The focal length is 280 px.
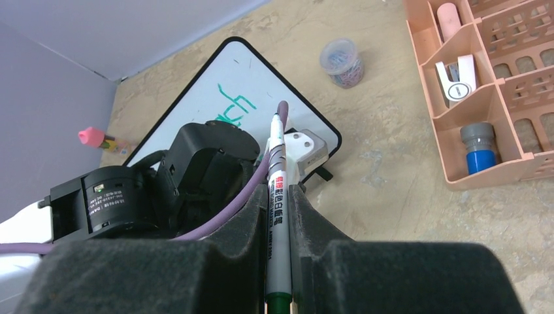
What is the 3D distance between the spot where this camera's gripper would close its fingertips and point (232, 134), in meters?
0.115

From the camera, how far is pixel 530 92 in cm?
29.8

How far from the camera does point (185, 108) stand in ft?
1.192

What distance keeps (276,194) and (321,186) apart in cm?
31.9

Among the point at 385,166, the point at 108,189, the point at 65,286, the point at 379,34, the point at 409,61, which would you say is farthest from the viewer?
the point at 379,34

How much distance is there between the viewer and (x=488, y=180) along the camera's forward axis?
0.304 meters

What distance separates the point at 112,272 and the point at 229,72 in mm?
346

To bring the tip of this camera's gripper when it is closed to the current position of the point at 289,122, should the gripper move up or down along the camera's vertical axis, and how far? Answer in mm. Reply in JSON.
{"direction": "up", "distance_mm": 68}

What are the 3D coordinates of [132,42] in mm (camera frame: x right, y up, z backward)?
(-416, 331, -779)

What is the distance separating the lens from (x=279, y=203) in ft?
0.393

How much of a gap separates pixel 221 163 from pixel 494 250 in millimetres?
308

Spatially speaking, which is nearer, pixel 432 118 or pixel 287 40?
pixel 432 118

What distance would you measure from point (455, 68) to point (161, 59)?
75.7 cm

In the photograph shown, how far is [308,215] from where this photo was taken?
98mm

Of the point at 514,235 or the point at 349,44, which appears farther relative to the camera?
the point at 349,44

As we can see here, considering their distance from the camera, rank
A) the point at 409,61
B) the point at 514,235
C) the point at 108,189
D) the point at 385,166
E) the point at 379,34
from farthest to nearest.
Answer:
1. the point at 379,34
2. the point at 409,61
3. the point at 385,166
4. the point at 514,235
5. the point at 108,189

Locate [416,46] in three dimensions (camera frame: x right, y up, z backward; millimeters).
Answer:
(195, 168, -409)

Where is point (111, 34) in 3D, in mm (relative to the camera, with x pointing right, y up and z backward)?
(-460, 341, -755)

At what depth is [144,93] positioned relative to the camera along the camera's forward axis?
2.619 feet

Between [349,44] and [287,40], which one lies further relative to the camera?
[287,40]

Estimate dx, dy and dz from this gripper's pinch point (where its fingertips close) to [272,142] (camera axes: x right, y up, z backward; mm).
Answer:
(-5, 26, -21)

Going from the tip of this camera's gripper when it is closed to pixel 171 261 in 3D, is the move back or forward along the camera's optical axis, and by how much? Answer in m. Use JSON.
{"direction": "back", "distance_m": 0.116}

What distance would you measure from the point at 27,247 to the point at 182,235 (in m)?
0.102

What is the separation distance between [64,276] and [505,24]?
0.424 m

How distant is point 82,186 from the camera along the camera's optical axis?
229 millimetres

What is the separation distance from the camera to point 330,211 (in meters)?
0.419

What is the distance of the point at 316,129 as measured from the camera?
39.5cm
